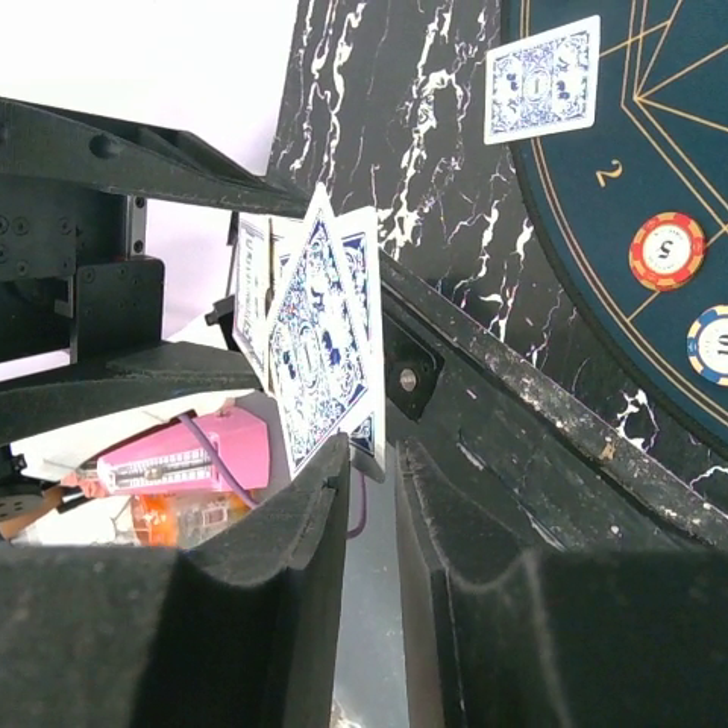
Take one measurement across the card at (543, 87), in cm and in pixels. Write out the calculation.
True span ≈ 6.4 cm
Opposite edges: (534, 37), (551, 132)
Span in pixels = √((551 - 534)² + (132 - 37)²) = 97 px
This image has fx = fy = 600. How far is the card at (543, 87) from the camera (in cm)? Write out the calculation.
Distance from the camera = focal length × true span / span in pixels = 600 × 6.4 / 97 = 39.6 cm
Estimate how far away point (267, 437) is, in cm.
78.7
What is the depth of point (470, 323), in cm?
47.4
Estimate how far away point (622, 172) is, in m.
0.353
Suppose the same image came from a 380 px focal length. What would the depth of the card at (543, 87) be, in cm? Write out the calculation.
Distance from the camera = focal length × true span / span in pixels = 380 × 6.4 / 97 = 25.1 cm
